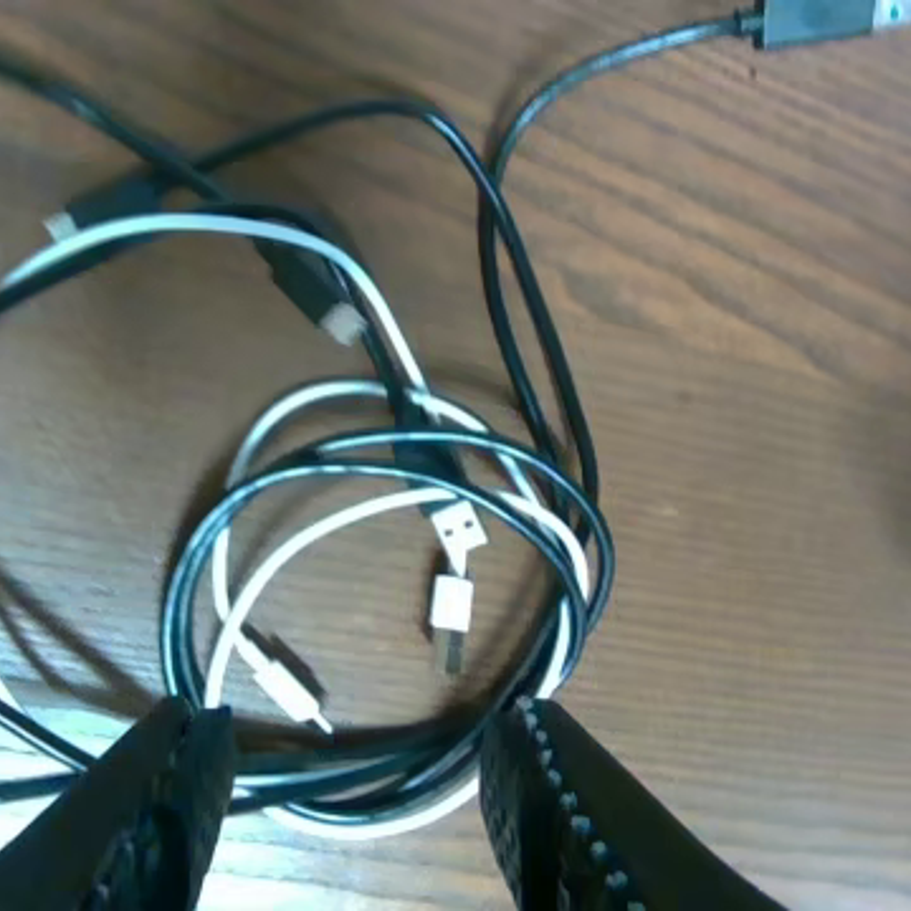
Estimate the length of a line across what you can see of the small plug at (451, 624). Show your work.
Physical span ≈ 2.9 cm
Edges: (451, 575), (451, 674)
Span in the image = 674 − 575 = 99 px
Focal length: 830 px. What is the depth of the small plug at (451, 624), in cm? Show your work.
Distance = focal length × physical span / span in the image = 830 × 2.9 / 99 = 24.3 cm
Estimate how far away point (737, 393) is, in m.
0.26
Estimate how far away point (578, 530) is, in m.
0.24
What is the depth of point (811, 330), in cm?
27.3
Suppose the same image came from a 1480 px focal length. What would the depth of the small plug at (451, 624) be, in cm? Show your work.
Distance = focal length × physical span / span in the image = 1480 × 2.9 / 99 = 43.4 cm
